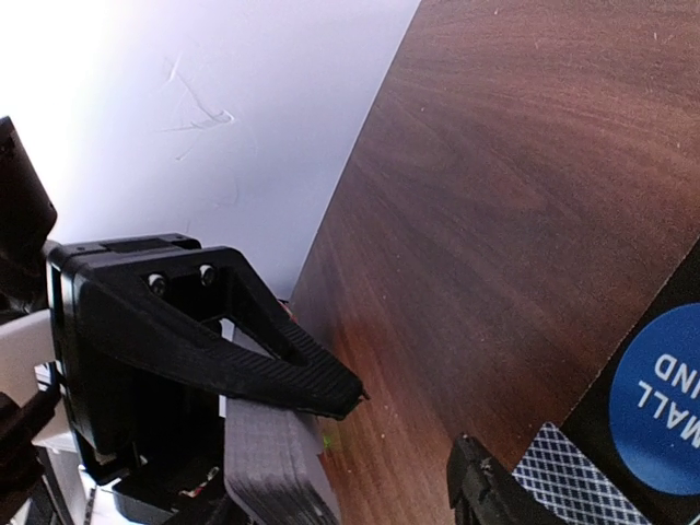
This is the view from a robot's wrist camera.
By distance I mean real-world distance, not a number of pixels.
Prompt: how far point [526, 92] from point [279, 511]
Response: ~18.3 cm.

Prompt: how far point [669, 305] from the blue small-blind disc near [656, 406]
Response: ~2.7 cm.

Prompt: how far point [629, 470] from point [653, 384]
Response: ~2.4 cm.

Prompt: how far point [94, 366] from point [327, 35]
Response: ~38.2 cm.

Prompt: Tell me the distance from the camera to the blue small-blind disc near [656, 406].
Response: ~6.8 cm.

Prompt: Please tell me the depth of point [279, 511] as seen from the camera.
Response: ~6.1 cm.

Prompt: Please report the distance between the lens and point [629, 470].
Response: ~6.9 cm.

